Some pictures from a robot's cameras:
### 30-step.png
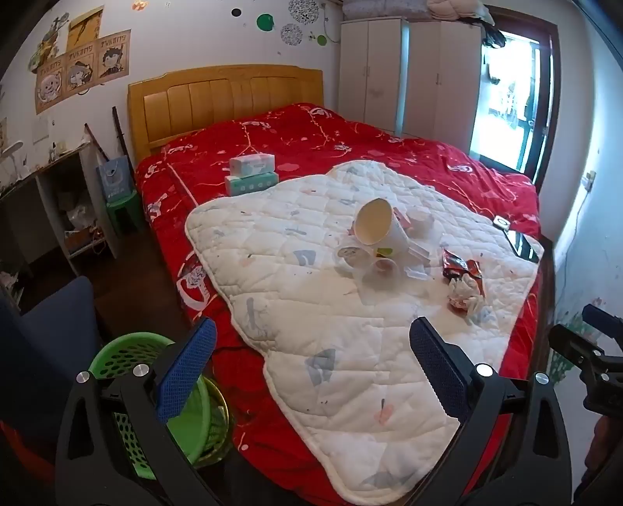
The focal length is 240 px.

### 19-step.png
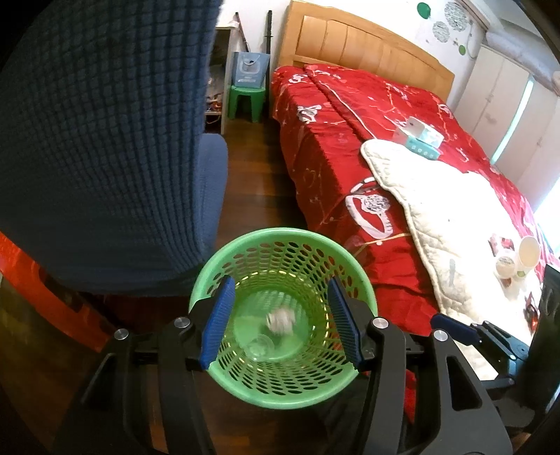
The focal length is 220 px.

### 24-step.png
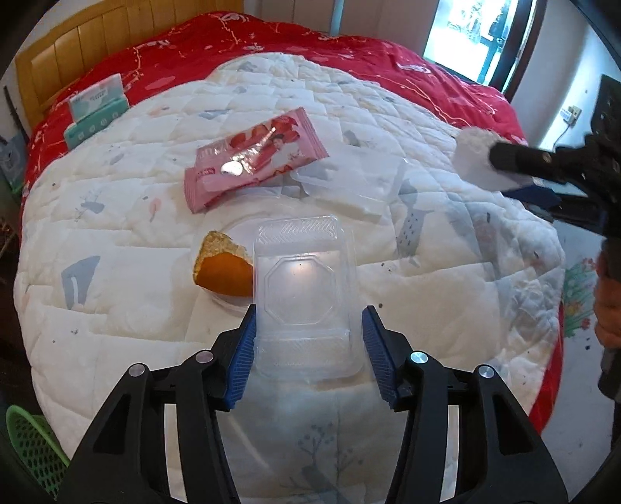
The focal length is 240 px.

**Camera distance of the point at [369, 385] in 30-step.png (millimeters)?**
245 millimetres.

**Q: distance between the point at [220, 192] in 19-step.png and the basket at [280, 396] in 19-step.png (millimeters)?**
379 millimetres.

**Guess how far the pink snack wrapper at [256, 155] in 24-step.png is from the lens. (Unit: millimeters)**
196 millimetres.

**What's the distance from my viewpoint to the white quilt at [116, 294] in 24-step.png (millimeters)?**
124 millimetres.

